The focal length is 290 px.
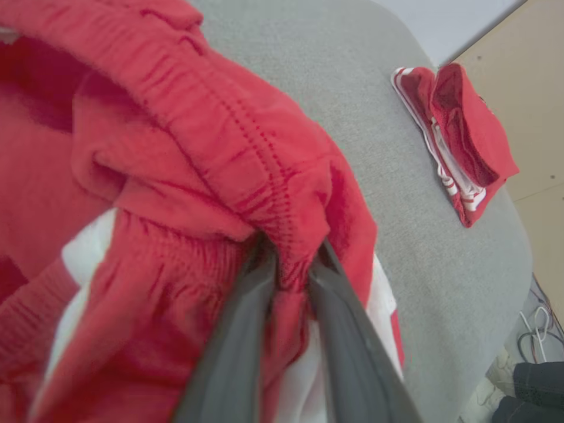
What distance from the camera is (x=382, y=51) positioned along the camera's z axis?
0.336 meters

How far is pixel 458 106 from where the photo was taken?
0.258 m

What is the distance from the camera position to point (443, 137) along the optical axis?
0.892 ft

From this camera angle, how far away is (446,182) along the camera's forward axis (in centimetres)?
28.3

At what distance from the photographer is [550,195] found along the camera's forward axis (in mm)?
779

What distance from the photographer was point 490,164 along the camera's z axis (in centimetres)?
25.8

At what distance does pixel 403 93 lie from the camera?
30.2cm

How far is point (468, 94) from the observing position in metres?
0.260

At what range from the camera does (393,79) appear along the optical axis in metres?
0.309
